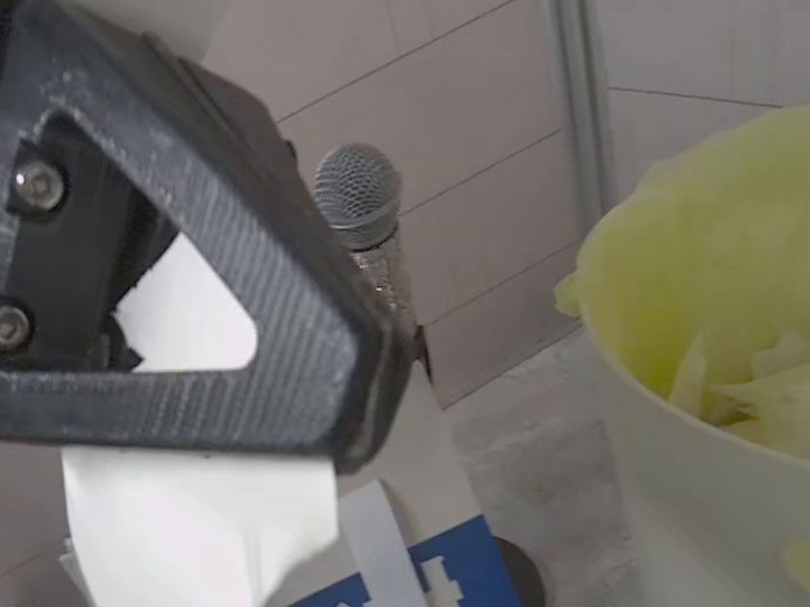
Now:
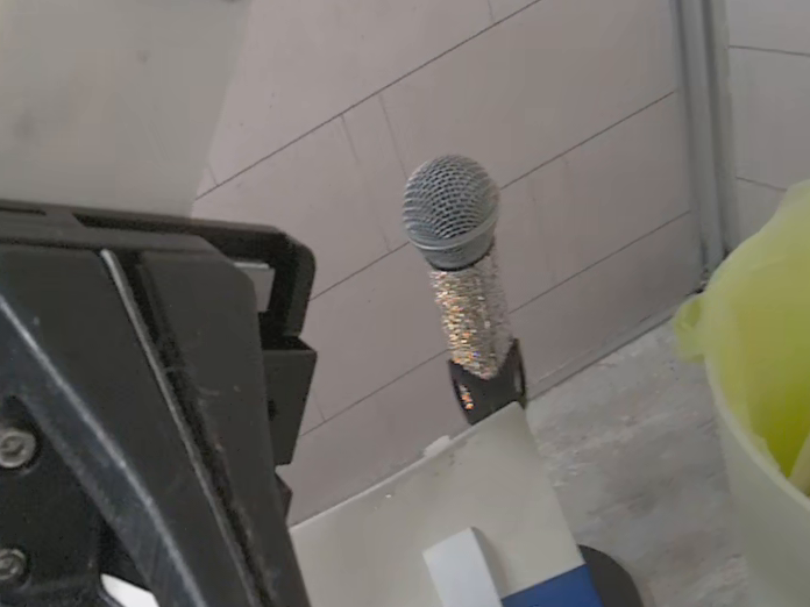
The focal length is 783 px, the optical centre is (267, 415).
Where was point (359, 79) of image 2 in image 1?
[277, 99]
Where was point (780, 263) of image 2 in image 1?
[643, 229]
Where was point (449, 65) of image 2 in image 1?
[361, 91]
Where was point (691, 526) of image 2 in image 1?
[587, 516]
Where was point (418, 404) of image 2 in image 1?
hidden
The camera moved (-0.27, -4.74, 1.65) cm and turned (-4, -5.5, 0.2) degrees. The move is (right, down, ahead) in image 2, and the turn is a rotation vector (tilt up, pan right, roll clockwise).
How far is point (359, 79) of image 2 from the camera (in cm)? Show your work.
Match in image 1: (277, 99)
Lens distortion: small, but non-square pixels can throw off triangulation
Depth by eye ~ 65.3 cm
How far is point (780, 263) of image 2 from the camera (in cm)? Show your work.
Match in image 1: (643, 229)
Lens distortion: small, but non-square pixels can throw off triangulation
Depth by eye ~ 32.1 cm
